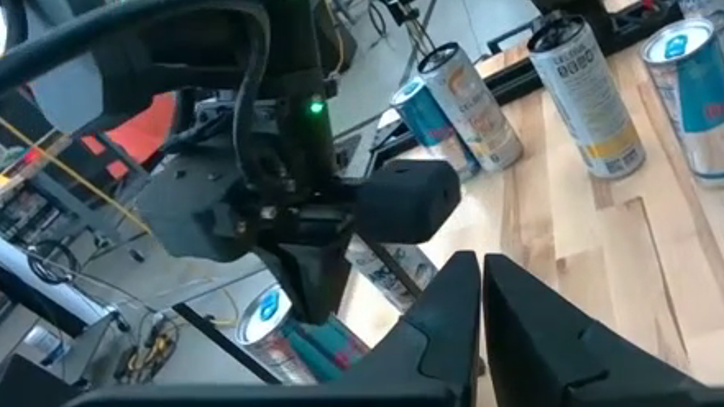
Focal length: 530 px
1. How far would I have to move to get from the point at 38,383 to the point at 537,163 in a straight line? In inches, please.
100.6 in
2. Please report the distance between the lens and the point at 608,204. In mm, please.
478 mm
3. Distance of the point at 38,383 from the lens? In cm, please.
245.7 cm
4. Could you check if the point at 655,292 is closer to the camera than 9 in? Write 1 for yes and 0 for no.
0
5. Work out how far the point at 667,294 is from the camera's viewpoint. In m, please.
0.374 m
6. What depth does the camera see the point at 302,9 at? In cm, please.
26.2 cm
